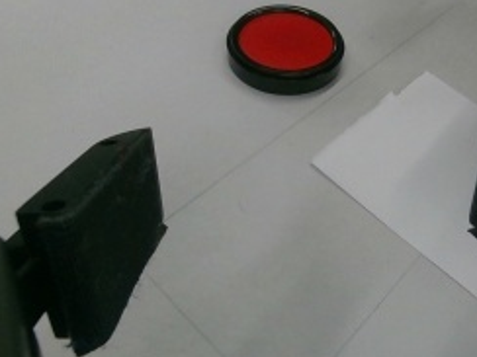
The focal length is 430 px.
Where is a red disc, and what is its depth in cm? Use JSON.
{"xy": [284, 41], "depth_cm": 24.7}
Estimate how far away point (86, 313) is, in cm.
7.4
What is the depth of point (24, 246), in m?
0.071
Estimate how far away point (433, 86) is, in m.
0.252
